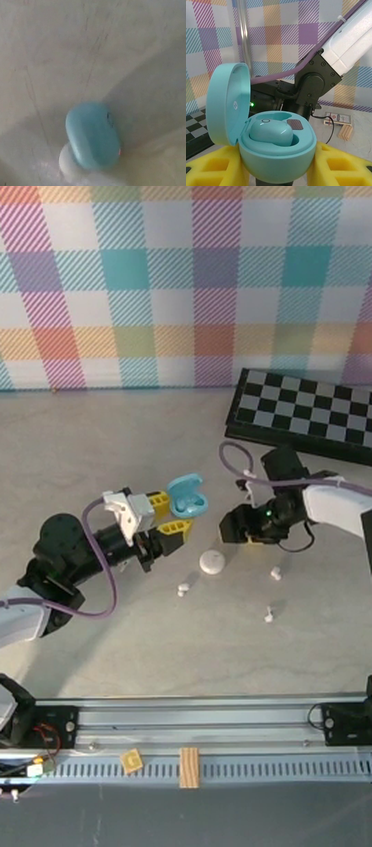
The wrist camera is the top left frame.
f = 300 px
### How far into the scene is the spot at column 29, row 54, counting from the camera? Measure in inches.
Its depth is about 4 in.

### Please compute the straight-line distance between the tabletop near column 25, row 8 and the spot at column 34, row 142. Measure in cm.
Around 5 cm, point to point.

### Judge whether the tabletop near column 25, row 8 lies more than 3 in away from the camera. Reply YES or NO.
YES

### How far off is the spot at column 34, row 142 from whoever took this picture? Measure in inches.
Depth: 5 in.

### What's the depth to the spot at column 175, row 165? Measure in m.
I'd say 0.10 m.

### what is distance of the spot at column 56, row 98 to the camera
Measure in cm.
Approximately 11 cm.

